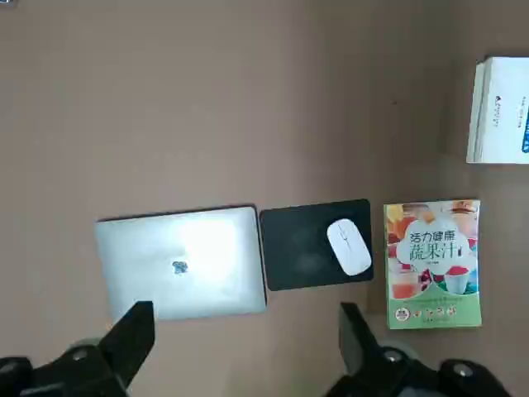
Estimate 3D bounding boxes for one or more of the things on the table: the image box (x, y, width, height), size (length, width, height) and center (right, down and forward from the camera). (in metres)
- green recipe book: [384, 199, 98, 130], [0.239, 0.175, 0.036], [0.320, 0.127, 0.605] m

